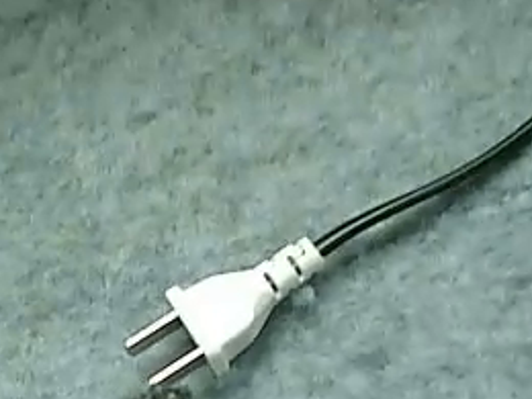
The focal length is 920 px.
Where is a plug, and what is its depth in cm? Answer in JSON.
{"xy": [222, 312], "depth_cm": 22.5}
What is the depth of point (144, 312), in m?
0.245
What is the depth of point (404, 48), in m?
0.256
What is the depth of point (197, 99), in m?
0.268
